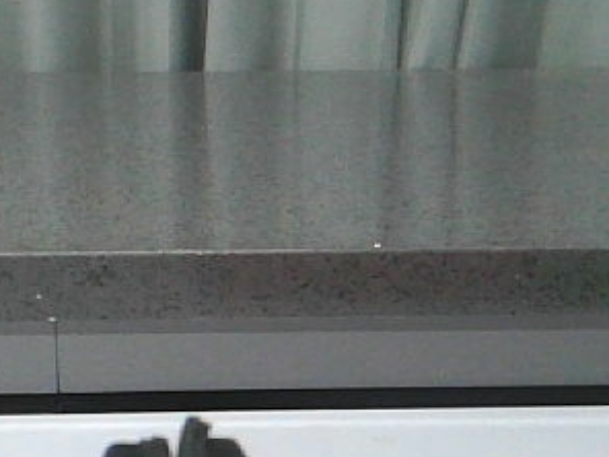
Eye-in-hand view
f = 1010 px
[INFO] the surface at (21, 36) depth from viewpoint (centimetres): 111.4
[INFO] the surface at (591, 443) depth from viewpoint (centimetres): 55.9
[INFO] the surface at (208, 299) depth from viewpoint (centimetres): 54.5
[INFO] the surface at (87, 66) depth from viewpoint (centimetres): 114.8
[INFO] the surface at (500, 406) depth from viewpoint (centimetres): 60.7
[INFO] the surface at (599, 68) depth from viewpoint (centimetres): 115.2
